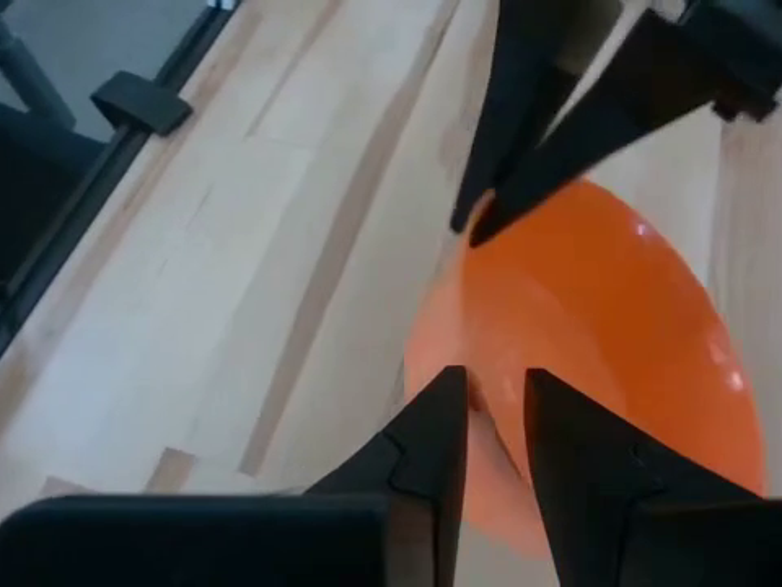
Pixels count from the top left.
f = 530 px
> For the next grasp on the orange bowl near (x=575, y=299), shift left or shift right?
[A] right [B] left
A
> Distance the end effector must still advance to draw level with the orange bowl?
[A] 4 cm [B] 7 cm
B
